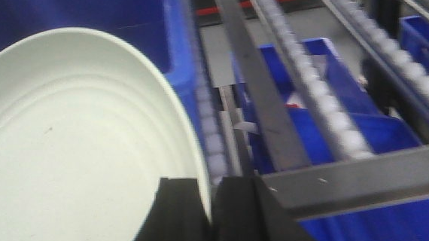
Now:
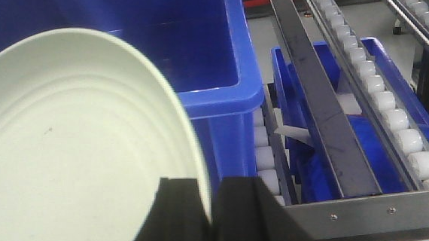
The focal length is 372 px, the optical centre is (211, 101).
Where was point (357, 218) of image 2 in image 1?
[293, 190]
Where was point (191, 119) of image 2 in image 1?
hidden
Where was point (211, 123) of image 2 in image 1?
hidden
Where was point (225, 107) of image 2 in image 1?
hidden
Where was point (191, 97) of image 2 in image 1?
hidden
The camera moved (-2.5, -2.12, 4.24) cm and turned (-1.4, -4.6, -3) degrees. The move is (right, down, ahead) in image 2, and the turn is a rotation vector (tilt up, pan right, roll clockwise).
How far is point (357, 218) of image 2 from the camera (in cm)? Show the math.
Match in image 1: (293, 190)
Lens distortion: small
With the camera's turn undone = (293, 190) rotated by (1.4, 4.6, 3) degrees = (320, 187)
Parallax in x = 320 - 357 = -37 px
Pixels from centre = 320 - 211 = 109 px
Depth = (focal length * move right - pixels from centre * move ahead) / parallax = (372 * (-2.5) - 109 * 4.24) / (-37) = (-930 - 462.16) / (-37) = -1392.16 / (-37) = 37.6 cm
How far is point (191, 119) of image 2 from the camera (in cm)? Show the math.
Match in image 1: hidden, so can't triangulate
Depth ≈ 28.1 cm
